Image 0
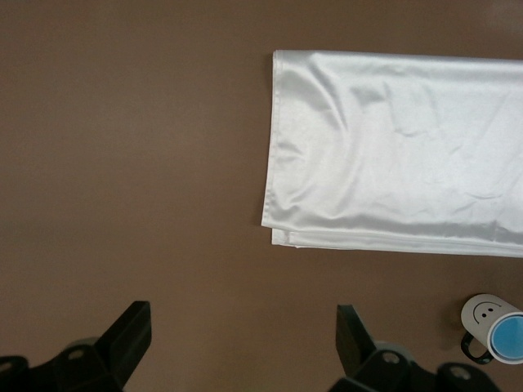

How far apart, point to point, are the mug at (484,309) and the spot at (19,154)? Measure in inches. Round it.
Approx. 35 in
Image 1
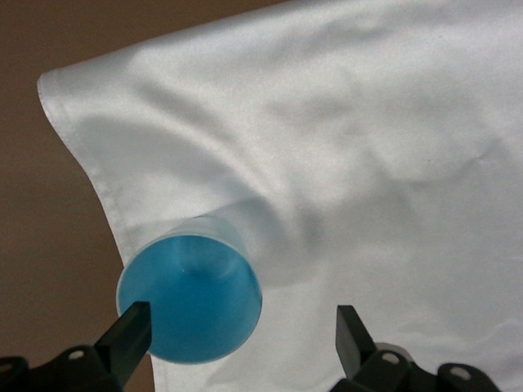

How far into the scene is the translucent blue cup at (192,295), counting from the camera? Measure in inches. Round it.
Approx. 9 in
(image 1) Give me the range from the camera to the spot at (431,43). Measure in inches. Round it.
Approx. 8 in
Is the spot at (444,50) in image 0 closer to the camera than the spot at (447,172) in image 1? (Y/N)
N
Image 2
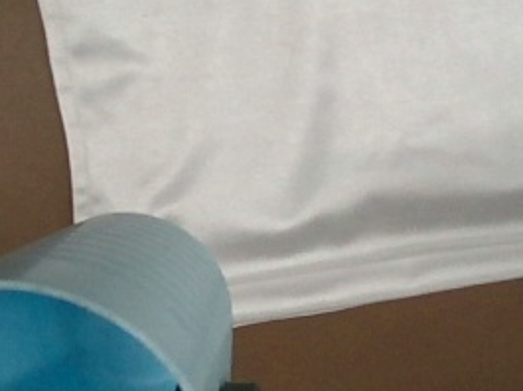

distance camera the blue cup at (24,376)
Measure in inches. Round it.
Approx. 8 in
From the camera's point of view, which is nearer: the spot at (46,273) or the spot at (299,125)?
The spot at (46,273)
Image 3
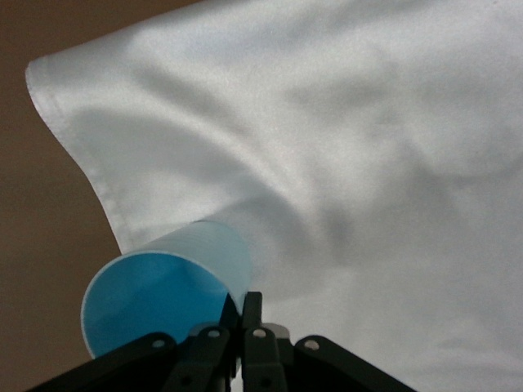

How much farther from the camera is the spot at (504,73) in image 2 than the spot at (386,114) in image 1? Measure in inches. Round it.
9 in
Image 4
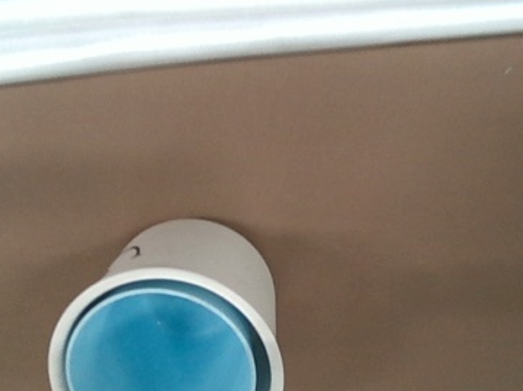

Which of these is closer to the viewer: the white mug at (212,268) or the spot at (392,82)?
The white mug at (212,268)
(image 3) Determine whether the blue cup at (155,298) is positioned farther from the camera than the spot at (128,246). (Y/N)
N
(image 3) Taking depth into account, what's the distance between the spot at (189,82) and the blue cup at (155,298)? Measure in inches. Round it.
Approx. 5 in
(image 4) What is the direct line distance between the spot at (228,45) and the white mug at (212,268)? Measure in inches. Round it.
Approx. 4 in
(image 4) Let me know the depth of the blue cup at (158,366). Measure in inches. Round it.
Approx. 8 in
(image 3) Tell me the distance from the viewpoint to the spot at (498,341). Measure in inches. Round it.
Approx. 9 in
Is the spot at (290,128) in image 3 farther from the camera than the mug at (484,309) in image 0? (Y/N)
N
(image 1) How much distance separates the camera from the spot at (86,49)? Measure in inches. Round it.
Approx. 9 in
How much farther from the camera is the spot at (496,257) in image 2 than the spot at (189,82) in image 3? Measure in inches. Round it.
11 in
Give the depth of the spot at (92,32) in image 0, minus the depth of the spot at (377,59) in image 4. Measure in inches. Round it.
12 in
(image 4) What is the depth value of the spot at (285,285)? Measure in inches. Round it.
Approx. 11 in
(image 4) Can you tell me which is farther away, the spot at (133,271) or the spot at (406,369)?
The spot at (406,369)
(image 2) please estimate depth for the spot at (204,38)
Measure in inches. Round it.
Approx. 18 in
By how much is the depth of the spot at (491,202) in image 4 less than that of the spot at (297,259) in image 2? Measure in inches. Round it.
8 in
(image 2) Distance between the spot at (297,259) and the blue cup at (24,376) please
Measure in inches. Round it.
Approx. 11 in
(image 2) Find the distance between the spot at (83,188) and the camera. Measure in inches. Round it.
Approx. 19 in
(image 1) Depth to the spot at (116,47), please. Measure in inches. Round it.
Approx. 9 in
